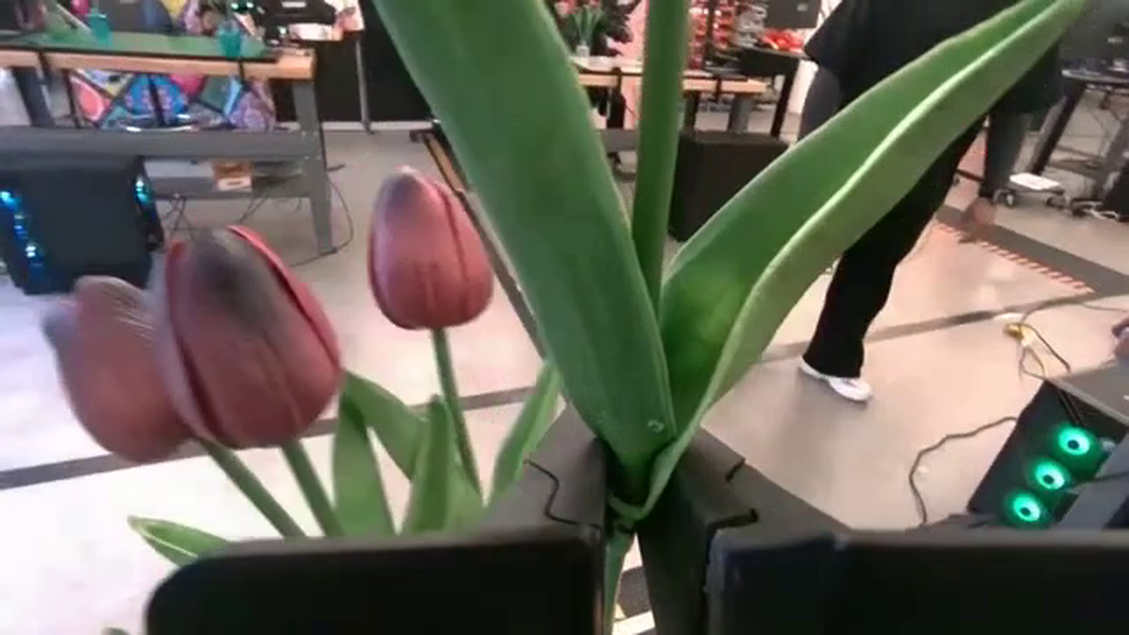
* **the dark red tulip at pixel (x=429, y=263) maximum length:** 4.5 cm
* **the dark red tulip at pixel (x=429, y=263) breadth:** 3.1 cm
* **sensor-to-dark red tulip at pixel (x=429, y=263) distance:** 15.9 cm
